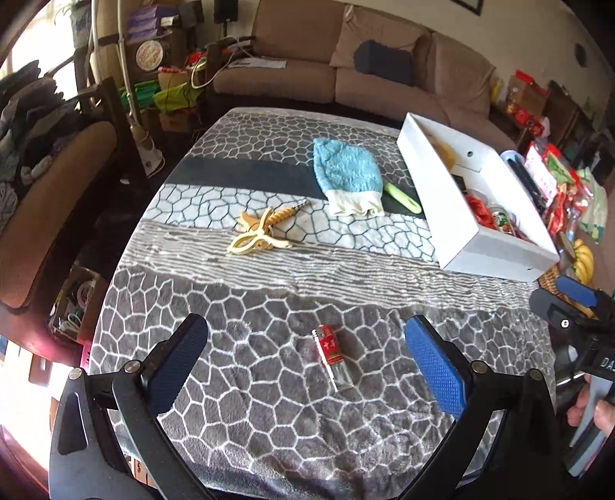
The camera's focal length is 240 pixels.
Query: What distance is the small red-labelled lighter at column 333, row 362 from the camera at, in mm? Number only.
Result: 240
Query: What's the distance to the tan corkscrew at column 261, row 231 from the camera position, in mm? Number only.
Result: 312
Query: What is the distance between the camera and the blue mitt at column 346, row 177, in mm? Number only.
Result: 428
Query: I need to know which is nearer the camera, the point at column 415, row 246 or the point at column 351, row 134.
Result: point at column 415, row 246
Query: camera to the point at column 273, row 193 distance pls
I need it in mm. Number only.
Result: 395
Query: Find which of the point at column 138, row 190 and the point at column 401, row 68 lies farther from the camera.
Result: point at column 401, row 68
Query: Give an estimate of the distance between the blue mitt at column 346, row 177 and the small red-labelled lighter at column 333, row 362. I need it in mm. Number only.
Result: 322
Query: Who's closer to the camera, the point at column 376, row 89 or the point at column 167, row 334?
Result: point at column 167, row 334
